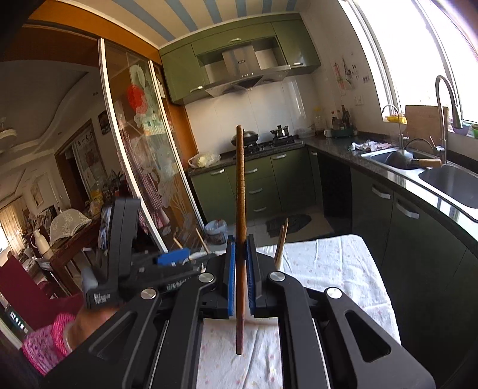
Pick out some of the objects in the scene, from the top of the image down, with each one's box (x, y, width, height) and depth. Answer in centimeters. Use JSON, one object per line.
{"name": "range hood", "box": [203, 44, 88, 53], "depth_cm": 170.7}
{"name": "gas stove", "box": [244, 136, 58, 20], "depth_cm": 201.0}
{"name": "stainless steel sink", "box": [362, 148, 69, 22], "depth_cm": 77.3}
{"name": "white plastic bag", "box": [188, 152, 32, 16], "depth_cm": 193.4}

